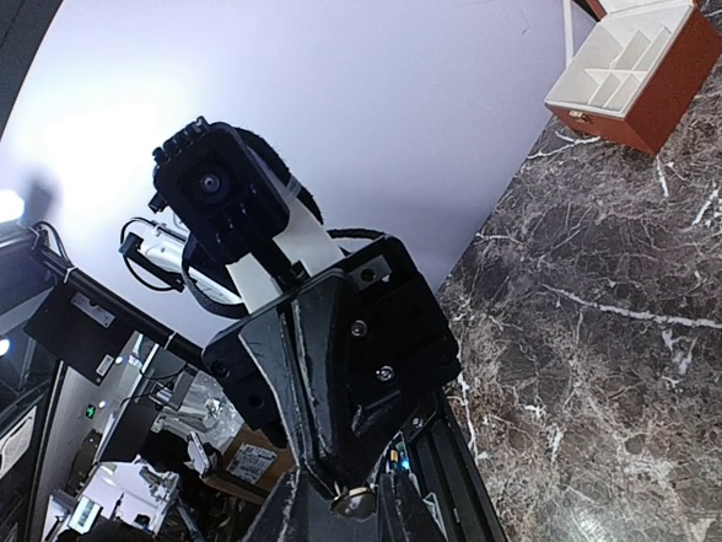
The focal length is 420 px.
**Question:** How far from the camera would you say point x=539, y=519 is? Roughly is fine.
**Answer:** around 11 in

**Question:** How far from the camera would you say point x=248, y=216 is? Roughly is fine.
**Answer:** around 6 in

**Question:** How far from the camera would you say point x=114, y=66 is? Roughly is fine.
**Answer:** around 25 in

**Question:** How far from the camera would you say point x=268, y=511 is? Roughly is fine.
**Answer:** around 3 in

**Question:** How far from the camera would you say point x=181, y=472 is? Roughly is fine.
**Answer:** around 122 in

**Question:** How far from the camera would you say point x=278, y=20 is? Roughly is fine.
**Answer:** around 25 in

